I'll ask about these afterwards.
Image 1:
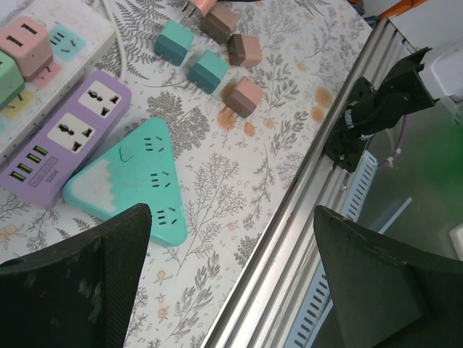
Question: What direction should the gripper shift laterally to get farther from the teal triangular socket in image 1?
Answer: Right

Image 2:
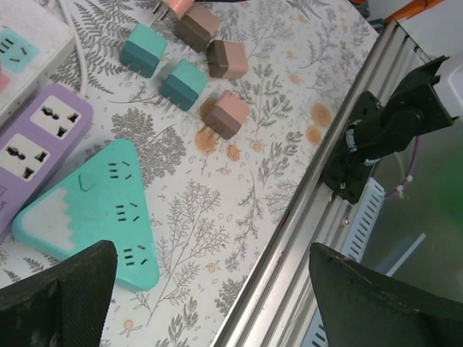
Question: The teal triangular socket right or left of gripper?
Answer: Left

